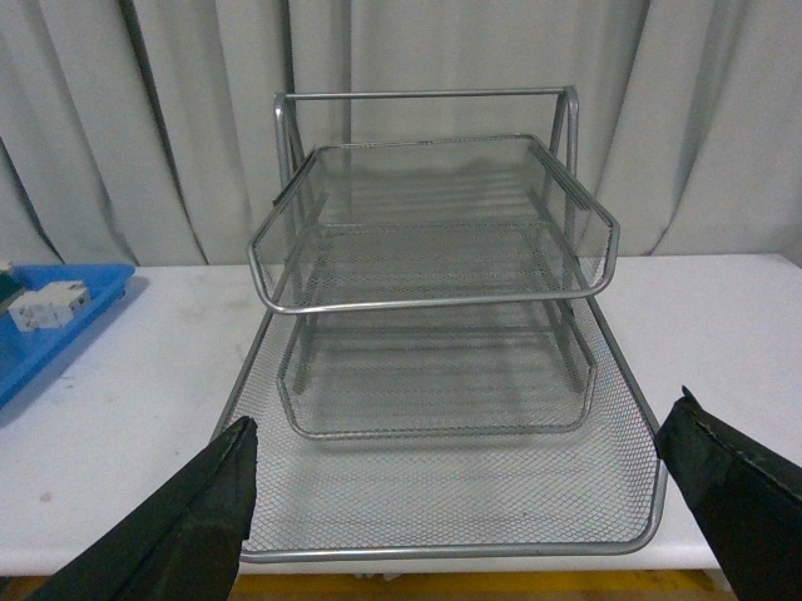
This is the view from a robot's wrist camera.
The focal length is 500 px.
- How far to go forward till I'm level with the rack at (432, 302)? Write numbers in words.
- Twenty-two centimetres.
